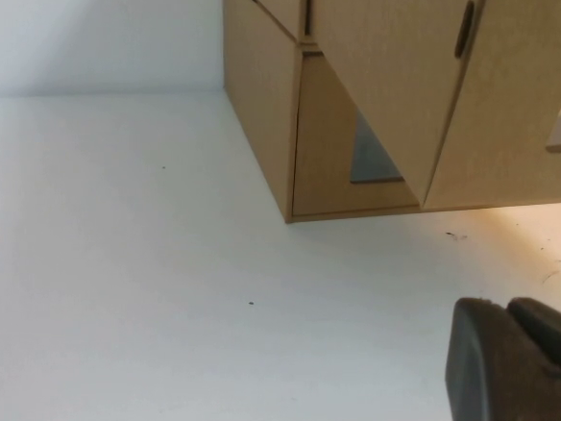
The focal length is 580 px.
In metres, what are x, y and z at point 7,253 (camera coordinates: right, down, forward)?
(-0.193, 0.030, 0.416)

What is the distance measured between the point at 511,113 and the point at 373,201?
252 millimetres

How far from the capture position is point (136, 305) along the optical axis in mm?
370

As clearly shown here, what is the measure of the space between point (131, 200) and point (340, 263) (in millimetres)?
185

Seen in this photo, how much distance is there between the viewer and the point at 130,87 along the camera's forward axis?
25.18 inches

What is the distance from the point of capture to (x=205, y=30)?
62.2cm

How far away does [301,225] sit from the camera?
45.1 centimetres

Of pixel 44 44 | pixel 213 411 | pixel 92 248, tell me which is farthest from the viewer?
pixel 44 44

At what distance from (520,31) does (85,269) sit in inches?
12.37

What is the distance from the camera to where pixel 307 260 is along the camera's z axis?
1.352 feet

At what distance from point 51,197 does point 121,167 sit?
69 millimetres

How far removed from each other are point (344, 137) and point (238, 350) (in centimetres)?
17.3

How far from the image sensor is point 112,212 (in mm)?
463

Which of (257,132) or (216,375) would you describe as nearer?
(216,375)

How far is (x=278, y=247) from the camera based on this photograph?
42.5 cm

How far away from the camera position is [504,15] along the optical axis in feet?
0.60

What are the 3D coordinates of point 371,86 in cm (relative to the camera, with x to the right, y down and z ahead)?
(4.1, -5.6, 26.8)

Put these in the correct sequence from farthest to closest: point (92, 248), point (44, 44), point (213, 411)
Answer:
point (44, 44) → point (92, 248) → point (213, 411)

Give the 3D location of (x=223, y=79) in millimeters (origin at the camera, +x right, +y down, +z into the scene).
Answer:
(-64, -146, 654)

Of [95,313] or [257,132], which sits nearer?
[95,313]

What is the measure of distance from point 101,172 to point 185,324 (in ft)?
0.72

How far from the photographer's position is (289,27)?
1.278ft
